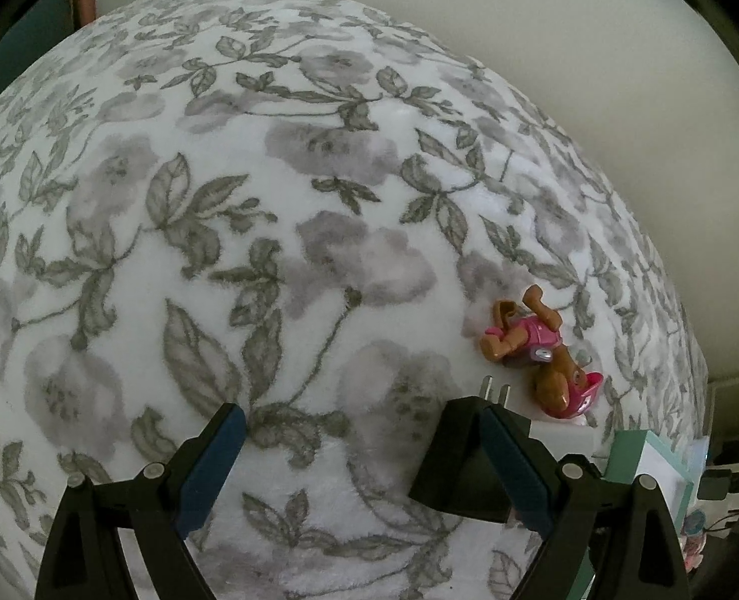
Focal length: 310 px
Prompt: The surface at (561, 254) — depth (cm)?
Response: Close to 18.8 centimeters.

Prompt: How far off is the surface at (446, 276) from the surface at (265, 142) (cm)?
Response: Best guess: 12.1 centimeters.

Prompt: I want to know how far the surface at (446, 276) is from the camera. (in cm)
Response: About 15.5 centimeters.

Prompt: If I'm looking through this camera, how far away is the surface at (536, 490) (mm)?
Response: Around 61 millimeters.

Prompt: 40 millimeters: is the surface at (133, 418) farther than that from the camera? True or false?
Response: True.

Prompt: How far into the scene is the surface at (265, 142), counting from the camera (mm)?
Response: I'd say 144 millimeters.

